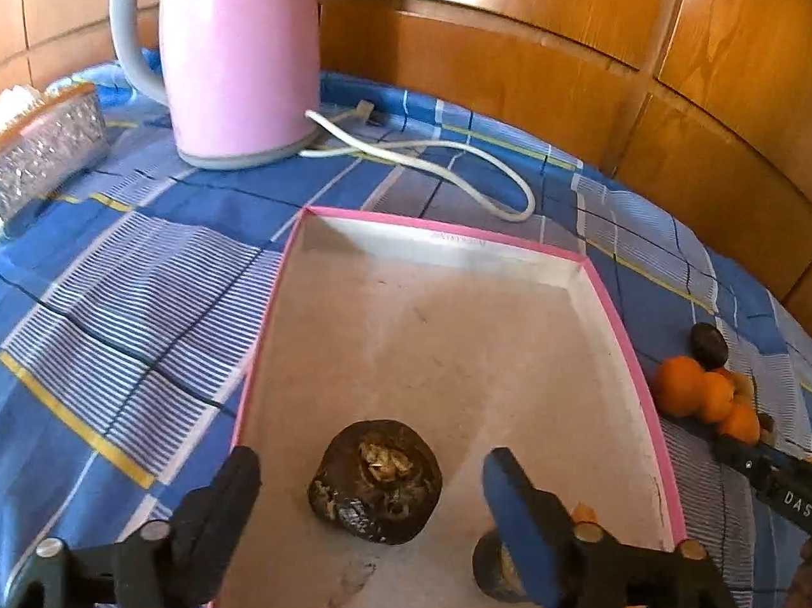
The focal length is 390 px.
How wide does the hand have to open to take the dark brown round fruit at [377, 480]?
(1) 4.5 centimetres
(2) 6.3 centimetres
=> (1) 4.5 centimetres
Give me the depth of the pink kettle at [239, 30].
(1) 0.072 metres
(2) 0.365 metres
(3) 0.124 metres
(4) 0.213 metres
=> (4) 0.213 metres
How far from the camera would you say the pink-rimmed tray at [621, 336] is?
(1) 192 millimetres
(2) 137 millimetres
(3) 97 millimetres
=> (1) 192 millimetres
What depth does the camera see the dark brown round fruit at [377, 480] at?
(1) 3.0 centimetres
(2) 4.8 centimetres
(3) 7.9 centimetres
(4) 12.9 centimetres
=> (4) 12.9 centimetres
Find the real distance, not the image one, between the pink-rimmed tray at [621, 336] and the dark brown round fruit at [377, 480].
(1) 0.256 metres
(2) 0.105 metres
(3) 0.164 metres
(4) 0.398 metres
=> (3) 0.164 metres
